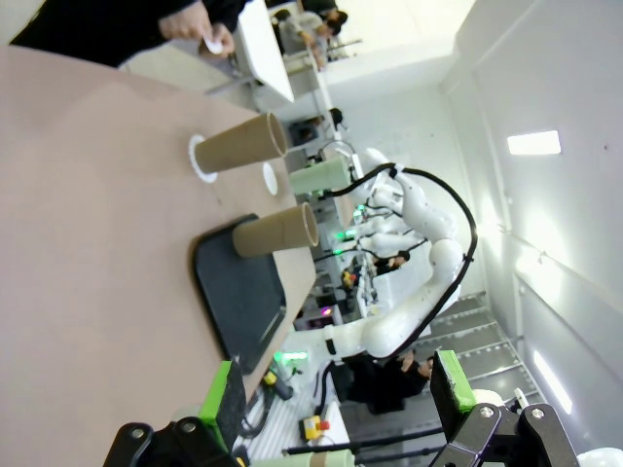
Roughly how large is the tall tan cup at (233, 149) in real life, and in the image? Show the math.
Real size: about 17.5 cm
Opposite edges: (197, 163), (284, 131)
Size in pixels = sqrt((284 - 197)^2 + (163 - 131)^2) = 93 px
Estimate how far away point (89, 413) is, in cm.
28.1
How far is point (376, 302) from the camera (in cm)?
284.9
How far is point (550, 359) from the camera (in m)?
3.01
